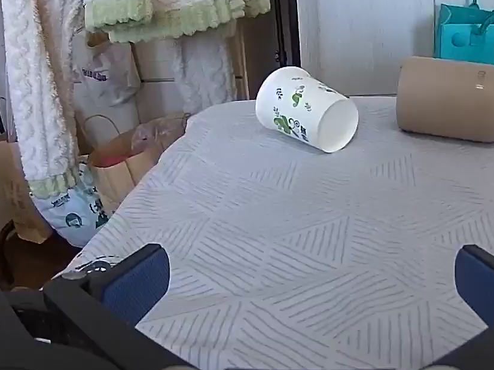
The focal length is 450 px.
Input: Is the white cup's width bigger than 100 millimeters?
Output: no
Input: What is the depth value of the grey patterned cloth? In millimeters, please. Answer in a sentence.
Output: The depth is 268 millimeters.
Input: Quick question, how long is the white cup? In millimeters, please. Answer in a sentence.
Output: That's around 100 millimeters.
Input: please estimate depth for the white cup
In millimeters, please. Tell me briefly.
Output: Around 406 millimeters.
